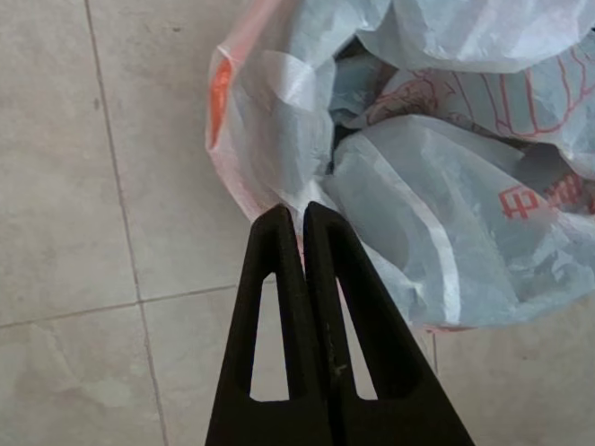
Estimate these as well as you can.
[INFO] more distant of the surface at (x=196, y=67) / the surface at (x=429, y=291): surface at (x=196, y=67)
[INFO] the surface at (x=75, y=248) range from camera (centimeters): 55
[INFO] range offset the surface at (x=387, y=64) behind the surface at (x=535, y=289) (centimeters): 10
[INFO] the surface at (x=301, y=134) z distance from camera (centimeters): 30
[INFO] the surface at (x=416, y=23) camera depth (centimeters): 33
